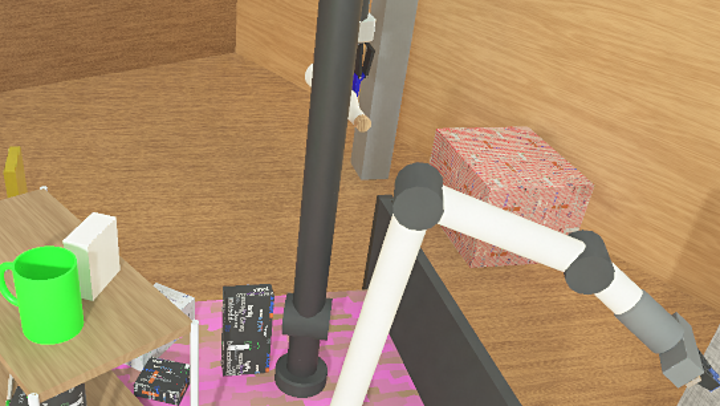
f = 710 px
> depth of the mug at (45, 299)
From the lens, the mug at (45, 299) is about 83.4cm away.
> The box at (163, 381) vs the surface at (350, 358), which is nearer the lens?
Comparing the box at (163, 381) and the surface at (350, 358), the smaller distance from the camera belongs to the surface at (350, 358).
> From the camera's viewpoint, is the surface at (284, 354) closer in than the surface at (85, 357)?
No
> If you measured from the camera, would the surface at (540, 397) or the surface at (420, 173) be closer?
Between the surface at (540, 397) and the surface at (420, 173), the one that comes first in depth is the surface at (420, 173).
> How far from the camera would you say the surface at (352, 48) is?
From the lens, the surface at (352, 48) is about 93.4cm away.
